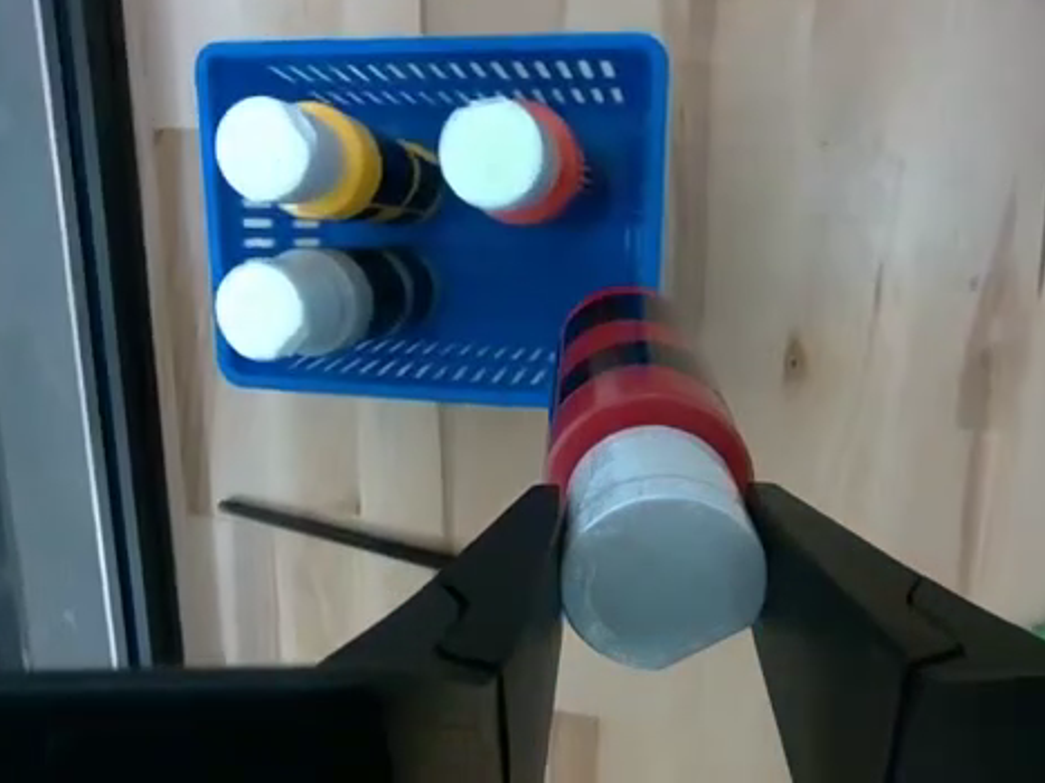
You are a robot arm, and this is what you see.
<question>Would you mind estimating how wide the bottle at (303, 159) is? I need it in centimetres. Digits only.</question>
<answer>3.1</answer>
